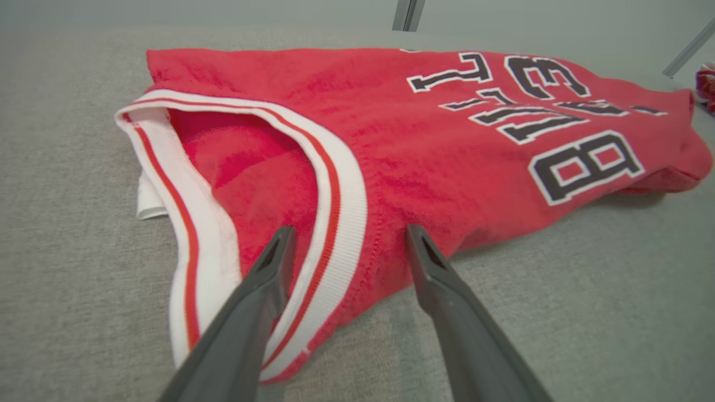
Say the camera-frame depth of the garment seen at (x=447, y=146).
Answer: About 117 mm.
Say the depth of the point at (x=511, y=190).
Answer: About 120 mm.
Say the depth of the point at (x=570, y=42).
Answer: About 732 mm.
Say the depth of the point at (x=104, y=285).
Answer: About 111 mm.
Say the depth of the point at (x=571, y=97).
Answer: About 183 mm.
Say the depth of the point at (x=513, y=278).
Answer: About 144 mm.
